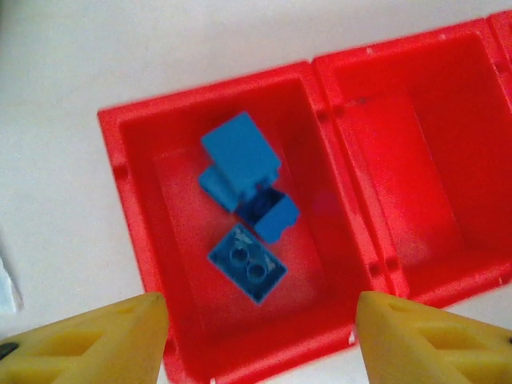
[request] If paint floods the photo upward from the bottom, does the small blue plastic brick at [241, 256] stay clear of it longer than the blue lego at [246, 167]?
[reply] no
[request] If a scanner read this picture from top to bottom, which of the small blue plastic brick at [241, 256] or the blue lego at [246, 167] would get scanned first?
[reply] the blue lego
